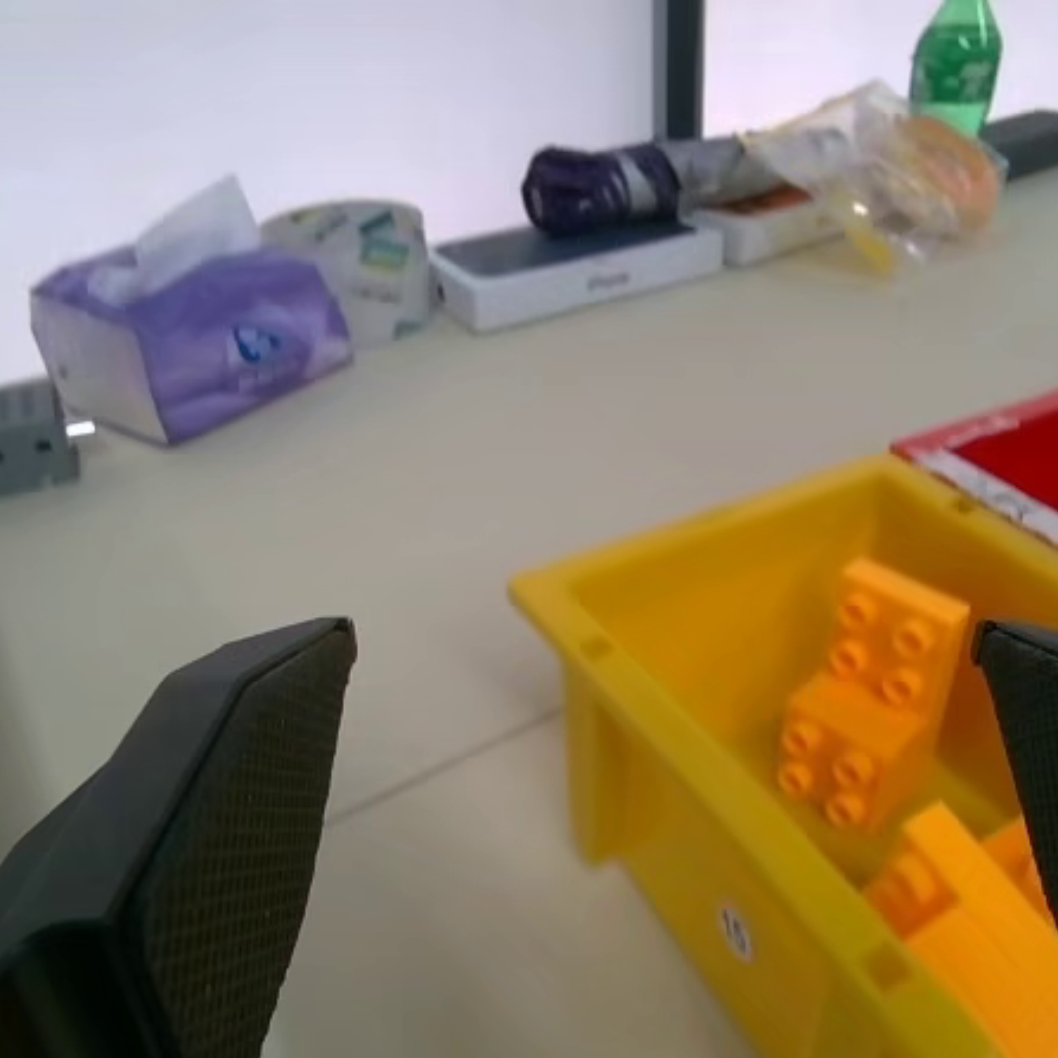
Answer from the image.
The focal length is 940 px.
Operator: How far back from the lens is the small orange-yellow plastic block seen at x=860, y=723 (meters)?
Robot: I'd estimate 0.237 meters.
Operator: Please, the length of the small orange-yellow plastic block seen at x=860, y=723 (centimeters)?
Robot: I'd say 6.3 centimeters.
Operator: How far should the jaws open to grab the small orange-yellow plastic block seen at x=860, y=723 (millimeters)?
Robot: About 32 millimeters.
